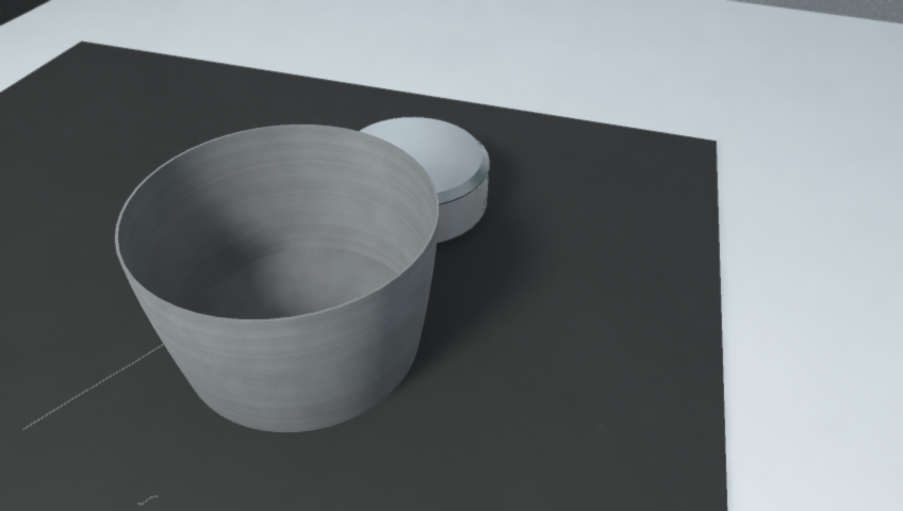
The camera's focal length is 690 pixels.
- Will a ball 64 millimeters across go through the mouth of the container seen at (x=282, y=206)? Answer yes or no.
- yes
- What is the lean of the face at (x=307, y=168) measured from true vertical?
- 5°
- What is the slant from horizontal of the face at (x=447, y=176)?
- 0°
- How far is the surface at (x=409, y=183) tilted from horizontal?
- 86°
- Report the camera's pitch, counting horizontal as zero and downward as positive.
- 42°
